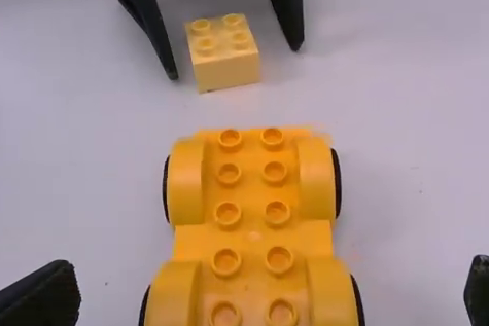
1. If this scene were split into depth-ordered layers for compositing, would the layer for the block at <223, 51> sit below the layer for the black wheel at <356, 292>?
Yes.
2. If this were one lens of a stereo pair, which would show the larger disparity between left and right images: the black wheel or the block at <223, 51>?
The black wheel.
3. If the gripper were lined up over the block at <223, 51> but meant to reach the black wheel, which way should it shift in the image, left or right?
Right.
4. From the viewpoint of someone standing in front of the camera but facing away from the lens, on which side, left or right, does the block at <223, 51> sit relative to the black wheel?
Left.
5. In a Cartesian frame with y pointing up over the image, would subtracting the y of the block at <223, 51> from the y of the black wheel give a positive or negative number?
Negative.
